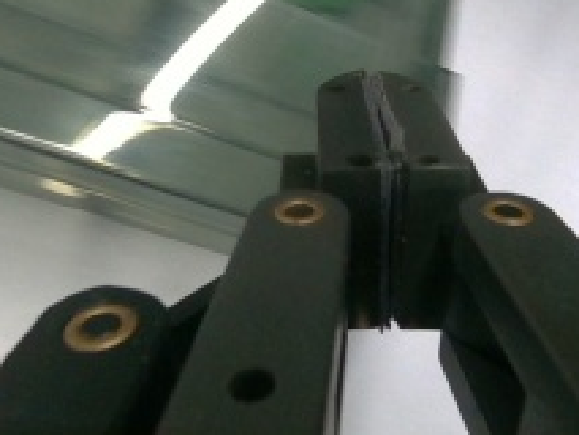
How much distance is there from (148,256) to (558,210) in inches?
4.96

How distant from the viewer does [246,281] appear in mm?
66

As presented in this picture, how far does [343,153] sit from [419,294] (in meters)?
0.023

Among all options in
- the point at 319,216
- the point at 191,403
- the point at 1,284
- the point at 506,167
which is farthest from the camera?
the point at 506,167

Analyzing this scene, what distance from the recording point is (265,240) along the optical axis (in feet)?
0.232

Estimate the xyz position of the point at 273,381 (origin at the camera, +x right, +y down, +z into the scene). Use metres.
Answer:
(-0.001, 0.015, 0.054)

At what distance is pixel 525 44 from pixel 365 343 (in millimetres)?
122

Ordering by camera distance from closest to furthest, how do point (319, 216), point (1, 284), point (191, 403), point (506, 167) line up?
point (191, 403), point (319, 216), point (1, 284), point (506, 167)

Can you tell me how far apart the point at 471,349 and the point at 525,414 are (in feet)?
0.064

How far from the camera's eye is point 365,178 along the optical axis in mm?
79

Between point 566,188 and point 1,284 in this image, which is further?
point 566,188

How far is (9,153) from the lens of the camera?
0.106 m

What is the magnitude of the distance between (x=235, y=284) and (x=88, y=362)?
0.053 feet

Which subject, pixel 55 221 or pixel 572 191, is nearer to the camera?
pixel 55 221

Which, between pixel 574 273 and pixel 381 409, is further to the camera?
pixel 381 409

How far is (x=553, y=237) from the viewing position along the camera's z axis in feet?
0.233

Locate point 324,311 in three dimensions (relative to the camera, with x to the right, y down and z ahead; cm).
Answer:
(0.4, 0.9, 6.1)

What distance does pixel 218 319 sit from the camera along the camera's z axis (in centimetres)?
6.2

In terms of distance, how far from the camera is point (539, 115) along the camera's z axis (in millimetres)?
193

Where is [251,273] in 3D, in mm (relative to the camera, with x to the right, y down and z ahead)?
(-4, 6, 66)

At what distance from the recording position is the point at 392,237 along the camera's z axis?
8.4cm

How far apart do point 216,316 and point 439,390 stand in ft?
0.369

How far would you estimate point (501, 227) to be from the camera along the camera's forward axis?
0.073m
